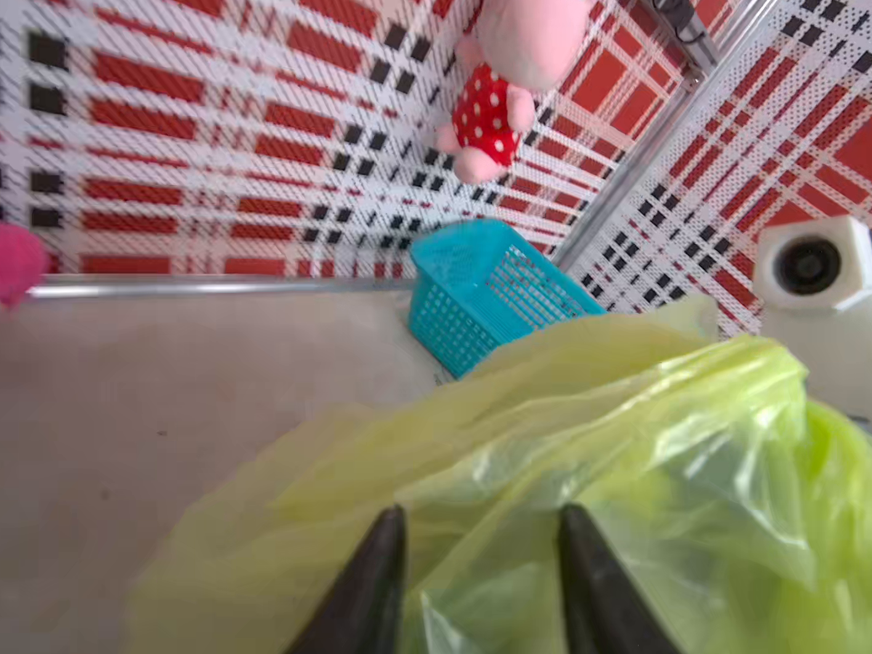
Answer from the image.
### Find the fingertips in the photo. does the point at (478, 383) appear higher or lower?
higher

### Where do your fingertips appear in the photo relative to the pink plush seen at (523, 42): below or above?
below

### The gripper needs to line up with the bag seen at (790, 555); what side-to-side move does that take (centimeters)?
right by 7.0 centimeters

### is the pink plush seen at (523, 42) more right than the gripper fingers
yes

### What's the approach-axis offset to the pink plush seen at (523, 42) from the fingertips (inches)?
13.2 inches

